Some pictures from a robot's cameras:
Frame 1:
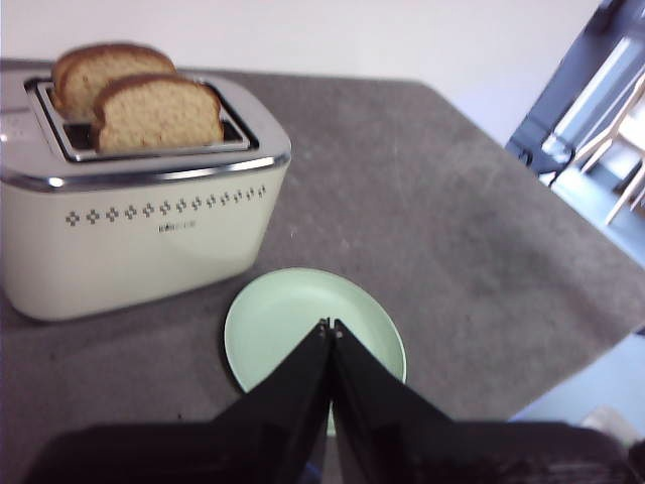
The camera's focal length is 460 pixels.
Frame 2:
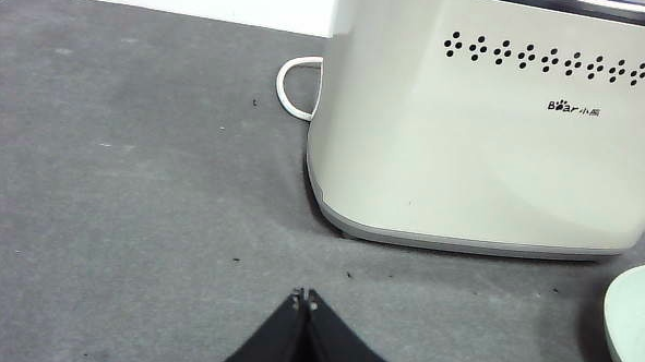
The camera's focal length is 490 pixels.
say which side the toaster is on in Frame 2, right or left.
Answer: right
